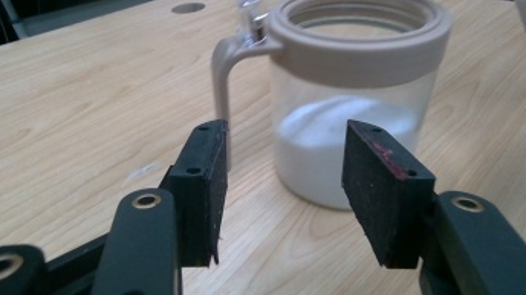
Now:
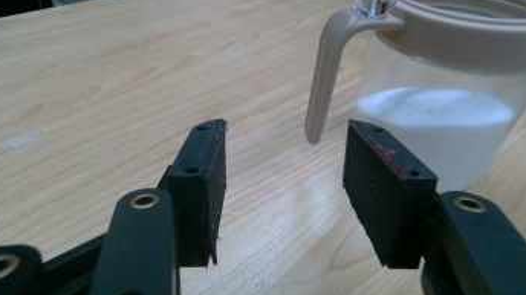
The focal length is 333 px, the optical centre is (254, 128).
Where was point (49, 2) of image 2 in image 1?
[15, 36]
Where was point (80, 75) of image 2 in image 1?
[11, 118]
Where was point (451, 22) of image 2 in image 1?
[321, 43]
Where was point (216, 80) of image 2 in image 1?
[150, 109]
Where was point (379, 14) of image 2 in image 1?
[257, 40]
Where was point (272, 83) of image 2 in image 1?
[207, 106]
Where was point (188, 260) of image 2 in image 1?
on the gripper
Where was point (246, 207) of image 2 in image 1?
hidden
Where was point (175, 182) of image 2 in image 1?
on the gripper
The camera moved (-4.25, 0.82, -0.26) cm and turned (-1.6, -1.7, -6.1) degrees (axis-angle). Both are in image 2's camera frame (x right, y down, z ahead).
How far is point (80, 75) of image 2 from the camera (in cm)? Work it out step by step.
In image 1: (11, 118)
Lens distortion: small
With the camera's turn undone = (11, 118) rotated by (1.6, 1.7, 6.1) degrees = (28, 84)
Disparity in x = 28 - 80 = -52 px
Pixels from centre = 28 - 254 = -226 px
Depth = (focal length * move right - pixels from centre * move ahead) / disparity = (333 * (-4.25) - (-226) * (-0.26)) / (-52) = (-1415.25 - 58.76) / (-52) = -1474.01 / (-52) = 28.3 cm
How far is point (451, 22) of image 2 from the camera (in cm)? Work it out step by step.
In image 1: (321, 43)
Lens distortion: small
With the camera's turn undone = (321, 43) rotated by (1.6, 1.7, 6.1) degrees = (341, 41)
Disparity in x = 341 - 451 = -110 px
Pixels from centre = 341 - 254 = 87 px
Depth = (focal length * move right - pixels from centre * move ahead) / disparity = (333 * (-4.25) - 87 * (-0.26)) / (-110) = (-1415.25 - (-22.62)) / (-110) = -1392.63 / (-110) = 12.7 cm
